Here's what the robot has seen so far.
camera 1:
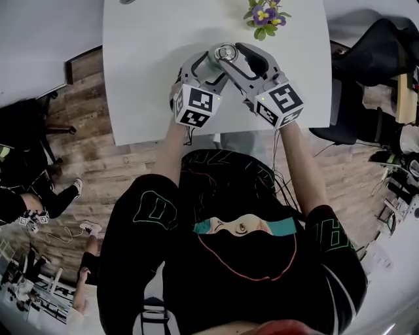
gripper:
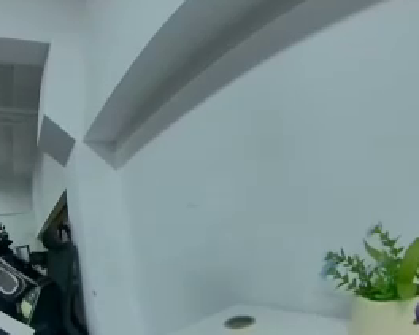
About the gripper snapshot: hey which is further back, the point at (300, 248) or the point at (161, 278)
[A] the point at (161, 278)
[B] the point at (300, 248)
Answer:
A
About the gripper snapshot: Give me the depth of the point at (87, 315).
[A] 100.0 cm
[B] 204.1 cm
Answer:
A
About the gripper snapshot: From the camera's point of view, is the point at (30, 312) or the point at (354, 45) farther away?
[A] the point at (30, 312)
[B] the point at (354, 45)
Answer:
A
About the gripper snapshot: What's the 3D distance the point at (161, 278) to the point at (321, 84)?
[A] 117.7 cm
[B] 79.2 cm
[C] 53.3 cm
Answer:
B
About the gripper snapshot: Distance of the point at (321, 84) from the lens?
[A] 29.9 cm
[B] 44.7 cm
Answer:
B
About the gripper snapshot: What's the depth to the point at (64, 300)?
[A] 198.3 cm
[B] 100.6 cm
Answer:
B
